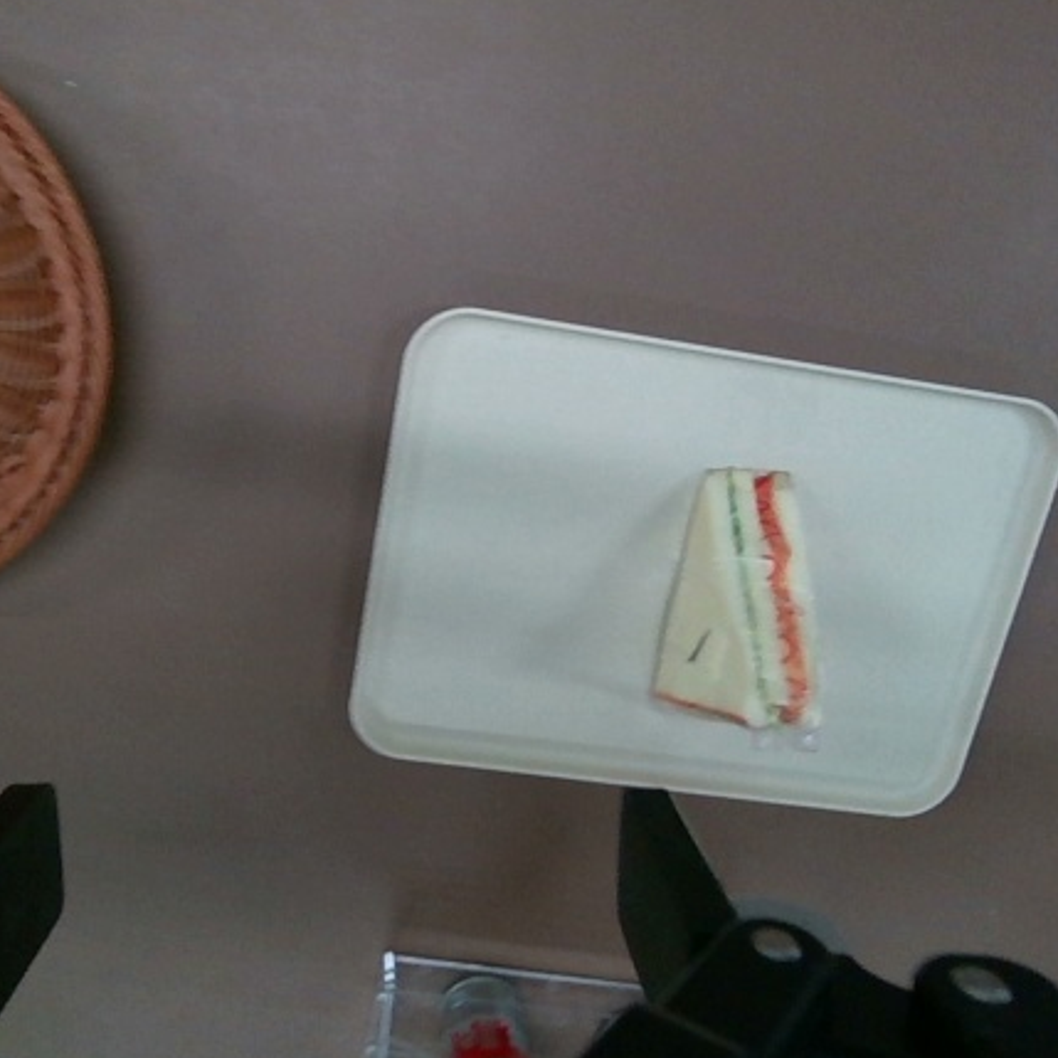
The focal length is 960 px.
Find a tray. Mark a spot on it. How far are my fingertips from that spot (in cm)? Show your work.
Where the fingertips would meet: pixel (347, 797), depth ≈ 16.3 cm
Tray: pixel (551, 442), depth ≈ 53.2 cm
Forward = object depth - fingertip depth = 53.2 - 16.3 = 36.9 cm
Right of the fingertips ≈ 8.6 cm
Down from the fingertips ≈ -7.9 cm
Total distance = sqrt(forward^2 + right^2 + down^2) = sqrt(36.9^2 + 8.6^2 + (-7.9)^2) = 38.7 cm
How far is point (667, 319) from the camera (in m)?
0.519
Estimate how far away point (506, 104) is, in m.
0.489
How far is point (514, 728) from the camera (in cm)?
57.5
